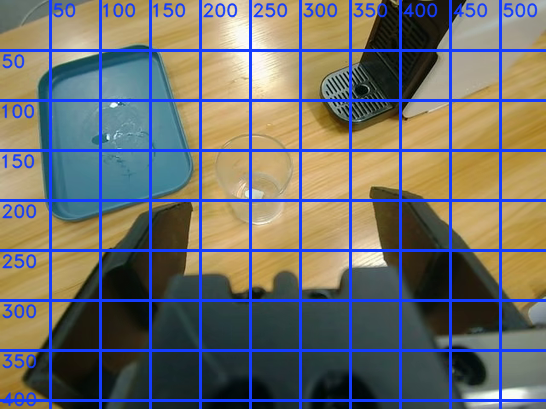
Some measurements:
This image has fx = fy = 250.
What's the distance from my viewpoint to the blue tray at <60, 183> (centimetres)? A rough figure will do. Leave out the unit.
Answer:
30
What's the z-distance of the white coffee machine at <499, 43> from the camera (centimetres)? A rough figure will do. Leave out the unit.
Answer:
27
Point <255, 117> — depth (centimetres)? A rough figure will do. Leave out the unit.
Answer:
34
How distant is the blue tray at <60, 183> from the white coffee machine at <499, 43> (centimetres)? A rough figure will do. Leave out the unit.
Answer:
53
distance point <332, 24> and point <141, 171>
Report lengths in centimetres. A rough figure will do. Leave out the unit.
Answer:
37
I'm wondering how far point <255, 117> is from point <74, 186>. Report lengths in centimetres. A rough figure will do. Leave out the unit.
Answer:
24
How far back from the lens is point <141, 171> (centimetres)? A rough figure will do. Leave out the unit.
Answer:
31
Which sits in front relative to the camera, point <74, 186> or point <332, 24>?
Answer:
point <74, 186>
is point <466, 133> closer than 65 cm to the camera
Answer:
yes
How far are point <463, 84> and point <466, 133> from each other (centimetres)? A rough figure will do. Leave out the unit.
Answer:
6
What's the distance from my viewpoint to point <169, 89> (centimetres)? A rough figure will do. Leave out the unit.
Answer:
34
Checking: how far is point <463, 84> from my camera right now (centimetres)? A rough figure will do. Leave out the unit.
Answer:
33
